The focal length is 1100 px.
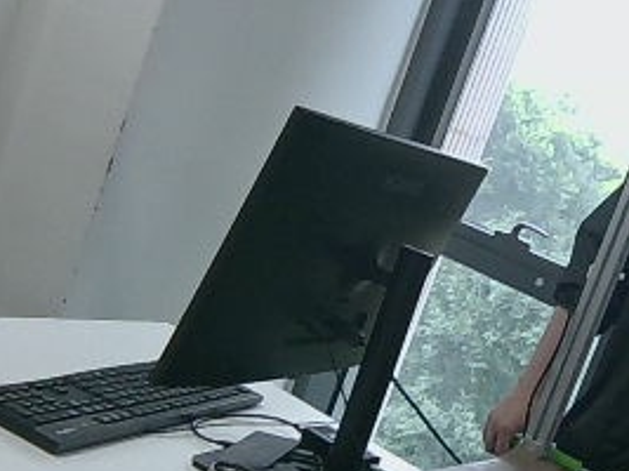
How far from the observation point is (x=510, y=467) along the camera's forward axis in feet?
4.558

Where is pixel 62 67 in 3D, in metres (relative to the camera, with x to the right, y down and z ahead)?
(-0.530, -0.357, 2.483)

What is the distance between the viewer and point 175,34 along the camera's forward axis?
7.901ft

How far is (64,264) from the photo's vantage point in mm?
2461

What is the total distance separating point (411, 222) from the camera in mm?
1368

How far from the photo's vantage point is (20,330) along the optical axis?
62.77 inches

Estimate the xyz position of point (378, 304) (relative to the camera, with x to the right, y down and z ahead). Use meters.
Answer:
(0.081, 0.089, 1.407)

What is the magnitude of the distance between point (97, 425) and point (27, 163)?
1.328 m

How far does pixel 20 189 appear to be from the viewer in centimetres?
253.7

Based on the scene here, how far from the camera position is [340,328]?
53.37 inches

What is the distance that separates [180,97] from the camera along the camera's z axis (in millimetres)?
2493

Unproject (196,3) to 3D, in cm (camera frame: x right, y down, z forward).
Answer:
(-24.3, -49.0, 242.5)

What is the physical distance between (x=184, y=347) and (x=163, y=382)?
0.043 m

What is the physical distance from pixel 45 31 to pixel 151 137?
321mm

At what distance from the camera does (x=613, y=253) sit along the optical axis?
4.701ft

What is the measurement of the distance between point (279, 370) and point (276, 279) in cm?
15.6
